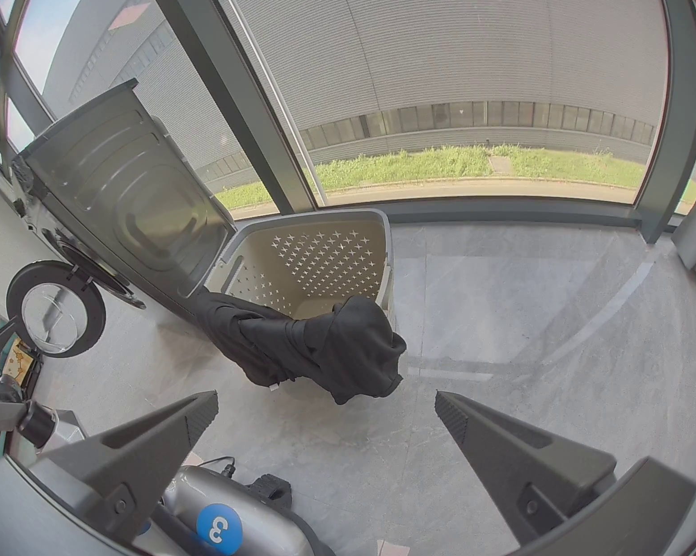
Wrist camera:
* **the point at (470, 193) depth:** 82cm
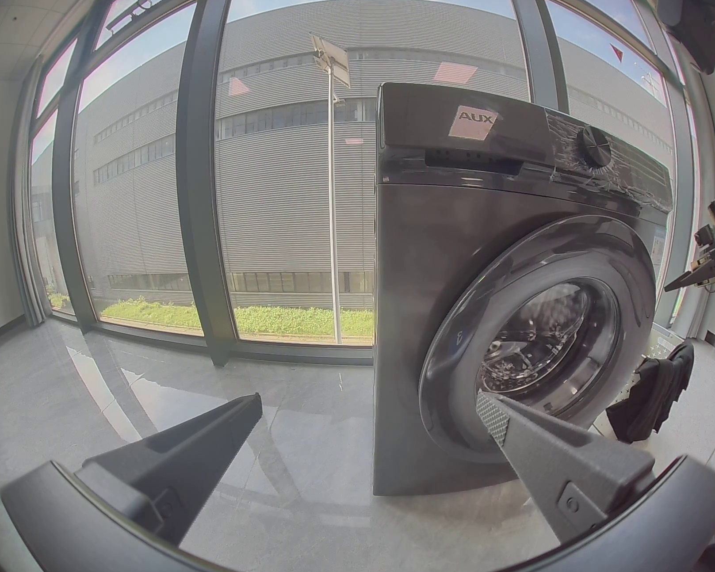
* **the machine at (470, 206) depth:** 24cm
